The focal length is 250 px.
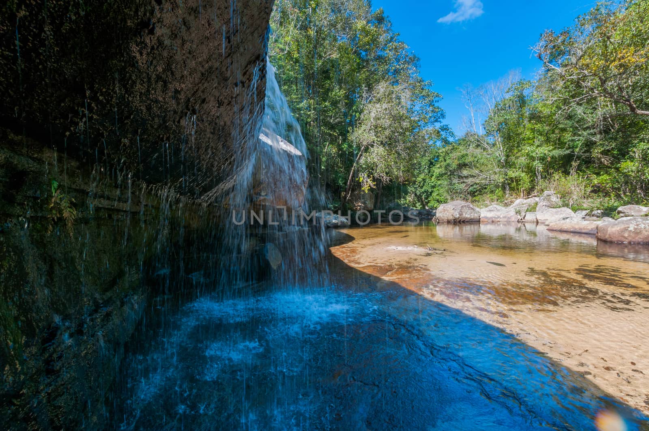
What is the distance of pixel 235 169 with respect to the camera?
4180 mm

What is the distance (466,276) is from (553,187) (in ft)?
65.9

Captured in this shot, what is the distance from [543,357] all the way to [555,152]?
2355 centimetres

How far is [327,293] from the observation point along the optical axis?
4.37 m

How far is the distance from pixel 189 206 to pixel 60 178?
2510mm

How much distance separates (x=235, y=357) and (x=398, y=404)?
1582mm

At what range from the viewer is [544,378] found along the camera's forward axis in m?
2.12

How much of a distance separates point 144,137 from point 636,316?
5935 millimetres

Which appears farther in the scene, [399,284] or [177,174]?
[399,284]

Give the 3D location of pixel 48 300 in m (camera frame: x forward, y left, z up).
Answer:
(1.63, 1.78, -0.55)

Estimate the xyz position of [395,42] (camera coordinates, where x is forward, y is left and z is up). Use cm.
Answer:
(2059, -579, 1409)

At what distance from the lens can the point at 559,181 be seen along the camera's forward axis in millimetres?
18422

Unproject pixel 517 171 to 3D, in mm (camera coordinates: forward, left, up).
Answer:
(22438, -17134, 3920)

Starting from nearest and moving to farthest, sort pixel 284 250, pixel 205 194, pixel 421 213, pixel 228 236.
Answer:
pixel 205 194 → pixel 228 236 → pixel 284 250 → pixel 421 213

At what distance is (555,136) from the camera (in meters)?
19.9

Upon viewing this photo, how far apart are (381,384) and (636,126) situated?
74.5ft

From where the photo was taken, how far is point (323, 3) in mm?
16219

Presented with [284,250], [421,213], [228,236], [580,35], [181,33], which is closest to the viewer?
[181,33]

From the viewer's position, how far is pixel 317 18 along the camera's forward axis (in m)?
15.7

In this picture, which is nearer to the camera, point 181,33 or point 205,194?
point 181,33

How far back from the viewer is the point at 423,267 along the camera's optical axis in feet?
19.1

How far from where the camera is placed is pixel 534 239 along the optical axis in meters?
10.0

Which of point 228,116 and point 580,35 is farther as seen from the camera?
point 580,35
